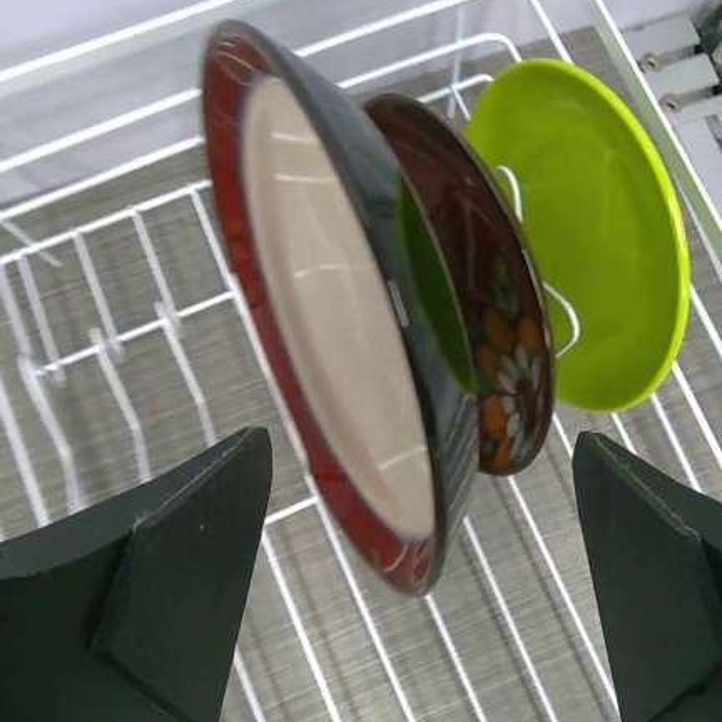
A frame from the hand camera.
<question>So in this frame, is the gripper off to the right or the left of the lime-green bowl at column 604, row 218?</question>
<answer>left</answer>
<question>Horizontally in the image, which side of the smaller dark red patterned bowl at column 482, row 293 is the gripper on?</question>
<answer>left</answer>
<question>If the gripper moves 0.2 m forward, will its fingertips overshoot the lime-green bowl at column 604, row 218? (Y/N)</question>
<answer>Y</answer>
